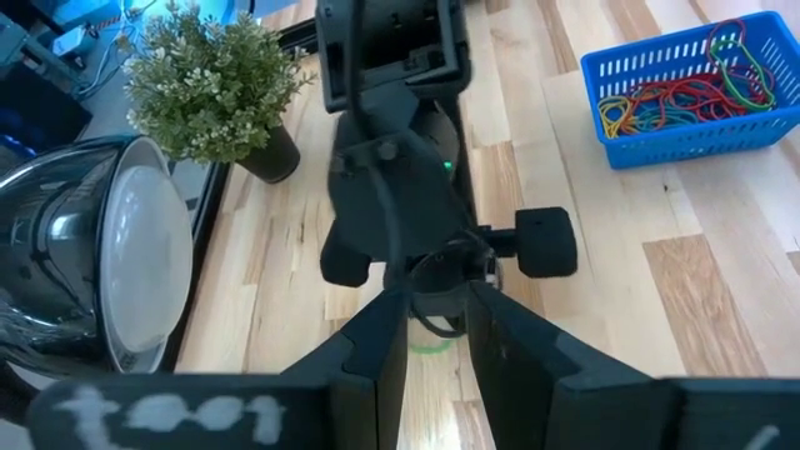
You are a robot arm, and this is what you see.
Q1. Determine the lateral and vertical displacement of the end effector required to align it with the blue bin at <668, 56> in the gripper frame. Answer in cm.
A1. Shift 24.0 centimetres right and 7.9 centimetres up.

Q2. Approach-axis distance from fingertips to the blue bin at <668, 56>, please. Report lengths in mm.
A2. 317 millimetres from the fingertips.

